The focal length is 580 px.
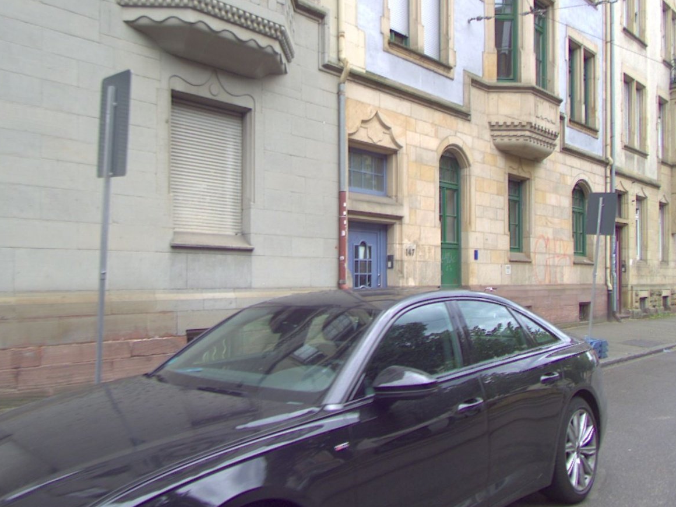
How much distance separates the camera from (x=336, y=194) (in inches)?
373

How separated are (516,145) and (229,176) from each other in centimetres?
776

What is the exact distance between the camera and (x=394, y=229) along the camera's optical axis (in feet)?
35.6

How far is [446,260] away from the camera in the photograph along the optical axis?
1228 cm

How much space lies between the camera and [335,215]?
9.46 m

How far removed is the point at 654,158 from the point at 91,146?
20322 mm

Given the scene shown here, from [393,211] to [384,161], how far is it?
101 cm

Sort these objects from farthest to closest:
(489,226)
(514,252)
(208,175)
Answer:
(514,252) > (489,226) > (208,175)

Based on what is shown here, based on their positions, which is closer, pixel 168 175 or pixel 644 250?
pixel 168 175

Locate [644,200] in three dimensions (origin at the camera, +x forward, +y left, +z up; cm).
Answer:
(2112, -1028, 173)

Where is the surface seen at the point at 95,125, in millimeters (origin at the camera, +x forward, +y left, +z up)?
(6467, 2826, 1444)

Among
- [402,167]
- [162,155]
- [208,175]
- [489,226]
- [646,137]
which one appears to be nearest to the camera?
[162,155]

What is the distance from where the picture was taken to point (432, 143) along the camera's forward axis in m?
11.5

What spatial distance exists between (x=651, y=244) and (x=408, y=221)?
44.6ft

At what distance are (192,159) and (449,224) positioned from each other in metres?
6.79

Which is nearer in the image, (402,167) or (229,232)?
(229,232)

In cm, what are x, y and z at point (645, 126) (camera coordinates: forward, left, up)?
(2108, -1026, 409)

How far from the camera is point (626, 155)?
19.3 meters

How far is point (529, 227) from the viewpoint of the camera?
48.2ft

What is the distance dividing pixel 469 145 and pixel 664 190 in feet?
42.4

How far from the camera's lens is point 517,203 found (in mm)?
14814

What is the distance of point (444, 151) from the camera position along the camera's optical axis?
40.3ft

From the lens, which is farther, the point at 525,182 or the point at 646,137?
the point at 646,137
